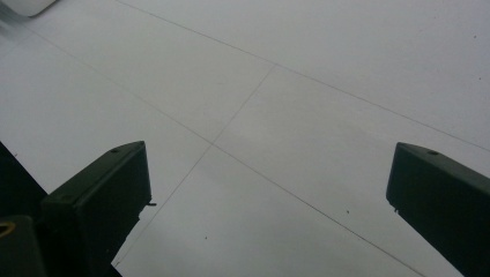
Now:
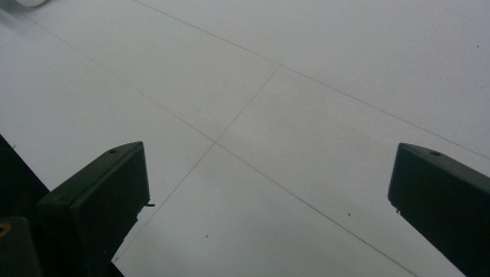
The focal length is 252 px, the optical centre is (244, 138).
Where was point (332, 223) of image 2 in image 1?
[330, 221]
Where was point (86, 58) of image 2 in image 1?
[83, 64]
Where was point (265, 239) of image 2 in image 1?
[264, 239]
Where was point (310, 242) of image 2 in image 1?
[309, 241]
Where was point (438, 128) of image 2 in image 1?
[436, 122]
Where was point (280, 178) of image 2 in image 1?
[277, 177]
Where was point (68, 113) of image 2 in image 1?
[67, 120]
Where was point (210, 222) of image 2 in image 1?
[209, 223]
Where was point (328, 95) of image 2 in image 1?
[324, 92]
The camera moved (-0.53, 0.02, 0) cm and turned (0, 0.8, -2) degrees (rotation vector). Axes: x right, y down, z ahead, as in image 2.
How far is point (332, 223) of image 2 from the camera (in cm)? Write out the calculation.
Same point in image 1: (330, 221)
Lens distortion: small
Corrected for the turn = (330, 221) rotated by (0, -0.8, 2) degrees = (323, 223)
Disparity in x = 323 − 332 = -9 px, too small to triangulate
Depth ≈ 16.0 cm
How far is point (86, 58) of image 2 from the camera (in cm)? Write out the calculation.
Same point in image 1: (83, 64)
Lens distortion: small
Corrected for the turn = (83, 64) rotated by (0, -0.8, 2) degrees = (81, 58)
Disparity in x = 81 − 86 = -5 px, too small to triangulate
Depth ≈ 26.9 cm
